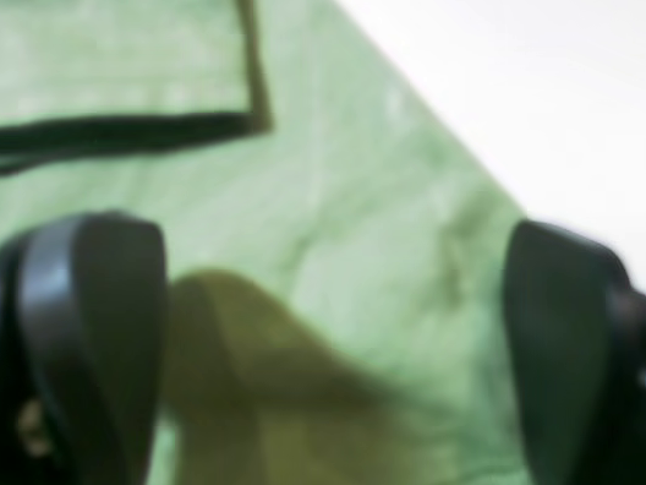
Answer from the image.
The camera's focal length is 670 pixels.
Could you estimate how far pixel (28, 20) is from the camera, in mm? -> Roughly 130 millimeters from the viewpoint.
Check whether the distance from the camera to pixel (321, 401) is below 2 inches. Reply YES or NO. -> NO.
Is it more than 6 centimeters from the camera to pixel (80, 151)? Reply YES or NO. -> YES.
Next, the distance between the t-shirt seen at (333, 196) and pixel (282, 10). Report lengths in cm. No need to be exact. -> My estimate is 4 centimeters.
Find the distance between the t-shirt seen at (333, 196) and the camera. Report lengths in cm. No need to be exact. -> 11 centimeters, roughly.
